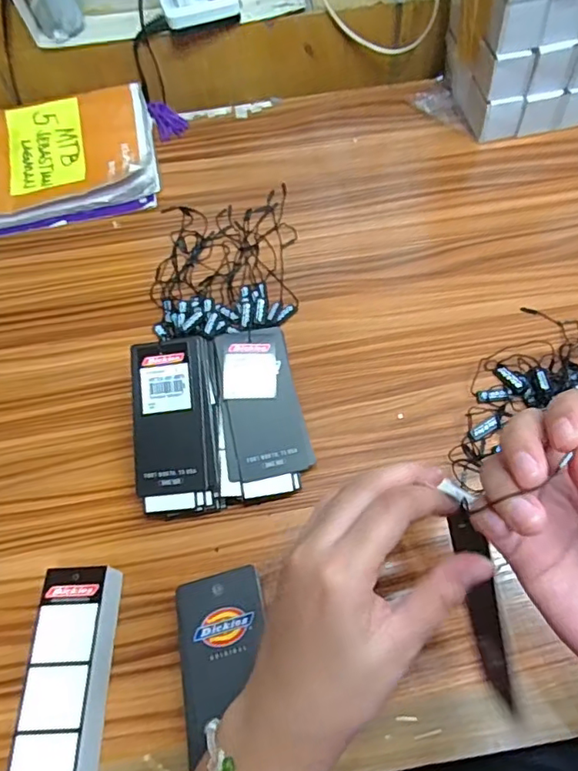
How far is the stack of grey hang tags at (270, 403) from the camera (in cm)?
39.5
